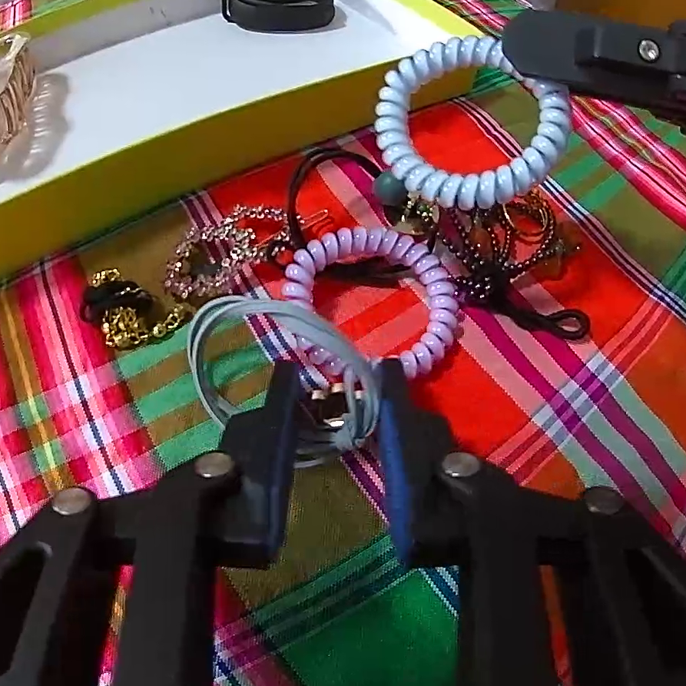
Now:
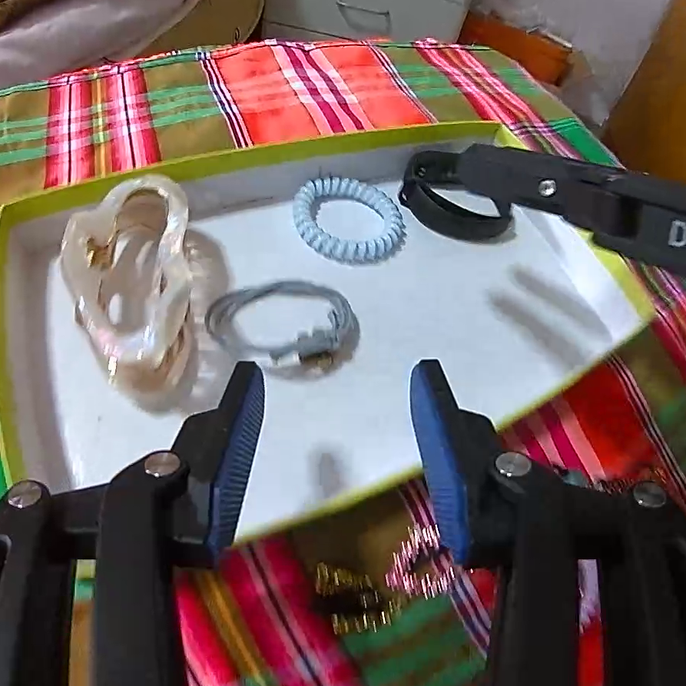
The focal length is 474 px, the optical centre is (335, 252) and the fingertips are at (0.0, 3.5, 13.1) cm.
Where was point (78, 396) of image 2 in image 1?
out of view
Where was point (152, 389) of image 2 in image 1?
out of view
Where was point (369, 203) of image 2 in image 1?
[200, 27]
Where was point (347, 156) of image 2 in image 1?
out of view
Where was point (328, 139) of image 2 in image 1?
out of view
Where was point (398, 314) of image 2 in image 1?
[206, 84]
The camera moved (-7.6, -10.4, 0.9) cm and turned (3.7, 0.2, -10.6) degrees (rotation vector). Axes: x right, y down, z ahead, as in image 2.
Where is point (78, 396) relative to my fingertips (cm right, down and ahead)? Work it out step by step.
Match in image 1: out of view, so can't triangulate
Depth by eye ≈ 15.6 cm
Right of the camera ≈ -9.8 cm
Down from the camera ≈ 5.5 cm
From the fingertips = (right, down, depth) - fingertips = (-9.8, 5.5, 15.6) - (0.0, 3.5, 13.1) = (-9.8, 2.0, 2.5) cm
Between the fingers? no
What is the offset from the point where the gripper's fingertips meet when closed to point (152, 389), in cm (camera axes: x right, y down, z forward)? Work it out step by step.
Match in image 1: out of view, so can't triangulate
Depth by eye ≈ 15.5 cm
Right of the camera ≈ -6.5 cm
Down from the camera ≈ 4.9 cm
From the fingertips = (right, down, depth) - fingertips = (-6.5, 4.9, 15.5) - (0.0, 3.5, 13.1) = (-6.5, 1.4, 2.4) cm
Between the fingers? no
